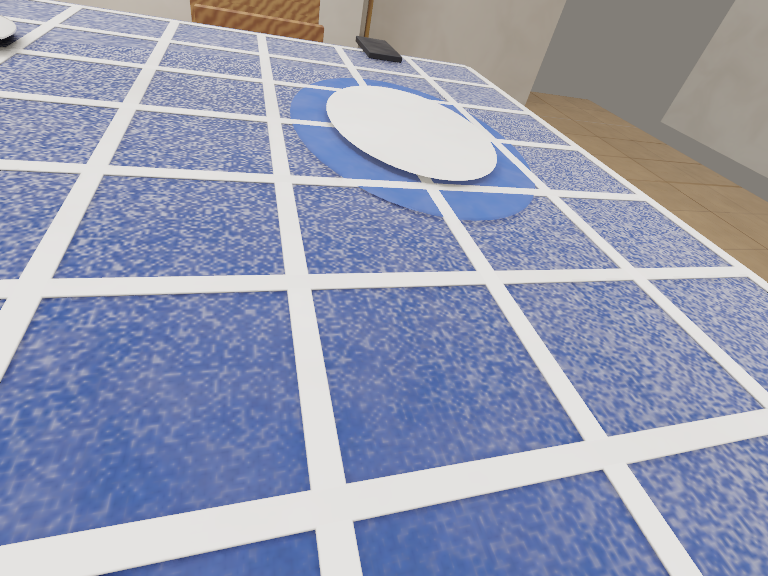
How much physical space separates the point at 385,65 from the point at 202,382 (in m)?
0.776

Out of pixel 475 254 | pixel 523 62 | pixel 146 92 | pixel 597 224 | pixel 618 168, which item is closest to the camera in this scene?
pixel 475 254

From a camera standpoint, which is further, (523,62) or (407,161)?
(523,62)

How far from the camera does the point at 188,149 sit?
0.396 meters

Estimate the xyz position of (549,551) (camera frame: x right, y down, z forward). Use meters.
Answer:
(0.073, 0.117, 0.181)

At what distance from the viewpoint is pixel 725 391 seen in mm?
280

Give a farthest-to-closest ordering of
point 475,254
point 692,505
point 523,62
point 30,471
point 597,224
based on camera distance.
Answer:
point 523,62
point 597,224
point 475,254
point 692,505
point 30,471

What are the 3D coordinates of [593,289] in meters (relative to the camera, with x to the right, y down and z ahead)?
(0.177, 0.001, 0.344)

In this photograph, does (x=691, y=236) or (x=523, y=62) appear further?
(x=523, y=62)

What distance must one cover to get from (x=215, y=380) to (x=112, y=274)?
10.8cm

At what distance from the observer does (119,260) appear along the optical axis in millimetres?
266

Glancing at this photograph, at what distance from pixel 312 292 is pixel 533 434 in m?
0.161

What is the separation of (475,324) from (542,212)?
216 mm

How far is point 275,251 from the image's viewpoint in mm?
303

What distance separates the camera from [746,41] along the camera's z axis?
3.635 m

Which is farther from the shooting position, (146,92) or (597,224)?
(146,92)

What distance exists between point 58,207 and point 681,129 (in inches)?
210.80

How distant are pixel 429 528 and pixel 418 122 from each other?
19.68 inches

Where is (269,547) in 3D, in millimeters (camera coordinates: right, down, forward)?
(-46, 103, 162)

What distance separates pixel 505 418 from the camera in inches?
9.03

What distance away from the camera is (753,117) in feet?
11.815

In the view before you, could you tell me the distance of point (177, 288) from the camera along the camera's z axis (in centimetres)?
25.4

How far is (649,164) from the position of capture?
3.176m
